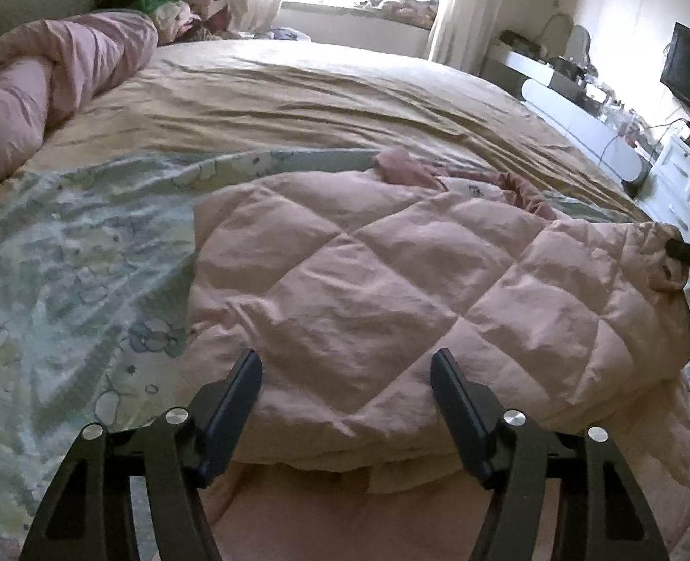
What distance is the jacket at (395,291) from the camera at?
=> 15.3 cm.
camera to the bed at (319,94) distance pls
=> 55.0 cm.
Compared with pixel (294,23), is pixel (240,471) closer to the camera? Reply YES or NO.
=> YES.
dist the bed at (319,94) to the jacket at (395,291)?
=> 55.6 cm.
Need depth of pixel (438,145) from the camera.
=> 46.5 cm.
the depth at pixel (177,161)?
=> 32.3 cm.
